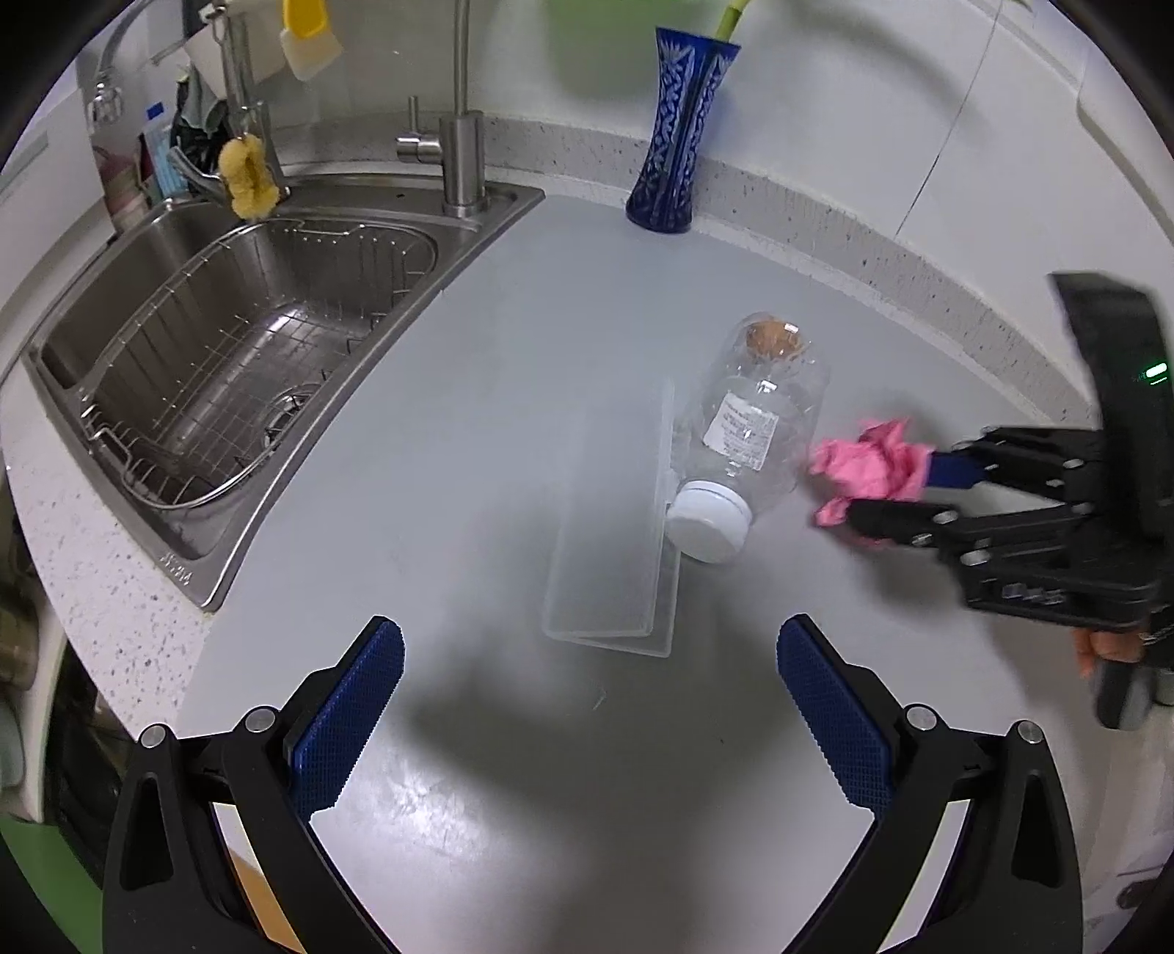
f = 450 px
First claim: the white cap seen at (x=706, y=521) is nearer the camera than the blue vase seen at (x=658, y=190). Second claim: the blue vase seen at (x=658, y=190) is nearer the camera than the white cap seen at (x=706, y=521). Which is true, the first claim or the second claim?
the first claim
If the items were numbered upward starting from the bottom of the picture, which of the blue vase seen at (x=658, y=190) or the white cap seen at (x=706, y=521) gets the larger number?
the blue vase
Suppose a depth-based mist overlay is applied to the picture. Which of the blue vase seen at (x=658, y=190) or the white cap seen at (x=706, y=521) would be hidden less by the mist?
the white cap
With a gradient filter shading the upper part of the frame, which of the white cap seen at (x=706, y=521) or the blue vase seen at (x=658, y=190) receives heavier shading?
the blue vase
